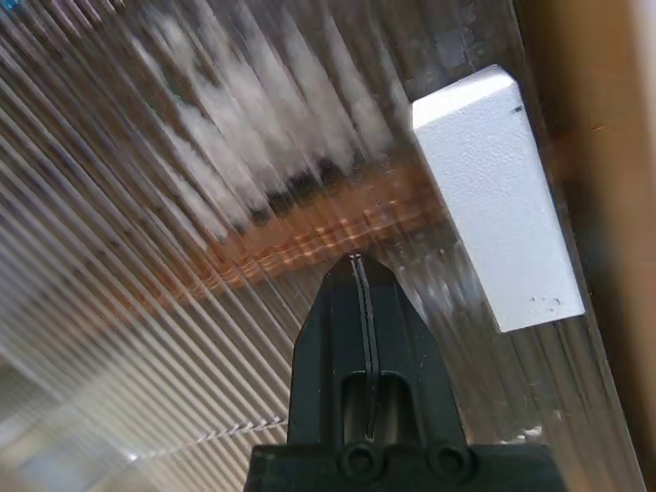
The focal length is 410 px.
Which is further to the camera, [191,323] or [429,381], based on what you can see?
[191,323]

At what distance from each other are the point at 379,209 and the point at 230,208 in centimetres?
4.7

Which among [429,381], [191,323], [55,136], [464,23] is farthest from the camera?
[191,323]

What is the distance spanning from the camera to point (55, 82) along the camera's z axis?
0.113 meters

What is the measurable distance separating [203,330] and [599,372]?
5.26 inches

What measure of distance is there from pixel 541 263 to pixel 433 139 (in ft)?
0.119

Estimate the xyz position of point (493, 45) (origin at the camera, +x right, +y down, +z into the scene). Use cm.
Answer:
(3.7, -4.4, 8.8)

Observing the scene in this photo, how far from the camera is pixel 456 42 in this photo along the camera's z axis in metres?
0.086

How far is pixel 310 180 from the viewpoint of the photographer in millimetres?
112

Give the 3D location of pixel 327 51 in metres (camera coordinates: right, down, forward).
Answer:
(0.001, -0.044, 0.091)

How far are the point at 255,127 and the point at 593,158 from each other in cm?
8.4

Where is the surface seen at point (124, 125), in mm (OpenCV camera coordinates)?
(-58, -35, 117)

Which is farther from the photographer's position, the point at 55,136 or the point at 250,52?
the point at 55,136

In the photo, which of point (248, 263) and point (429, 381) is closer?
point (429, 381)

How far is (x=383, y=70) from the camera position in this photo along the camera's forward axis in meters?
0.090

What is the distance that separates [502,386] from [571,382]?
19 mm

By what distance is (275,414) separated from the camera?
0.177 metres

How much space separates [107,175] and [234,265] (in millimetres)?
49

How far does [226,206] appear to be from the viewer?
12.4cm

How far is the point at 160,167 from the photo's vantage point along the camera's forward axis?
0.400ft

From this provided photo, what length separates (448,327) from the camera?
117 mm

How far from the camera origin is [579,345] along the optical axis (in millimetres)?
111

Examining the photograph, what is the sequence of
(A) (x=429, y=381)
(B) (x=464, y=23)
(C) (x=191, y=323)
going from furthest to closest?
(C) (x=191, y=323), (B) (x=464, y=23), (A) (x=429, y=381)
